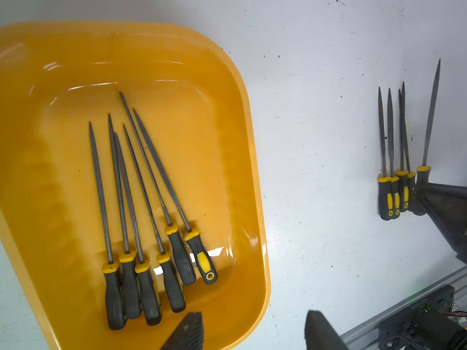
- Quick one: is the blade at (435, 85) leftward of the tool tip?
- no
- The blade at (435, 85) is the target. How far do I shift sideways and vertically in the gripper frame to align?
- 0.275m right, 0.076m up.
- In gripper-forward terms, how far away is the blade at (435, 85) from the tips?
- About 0.313m.
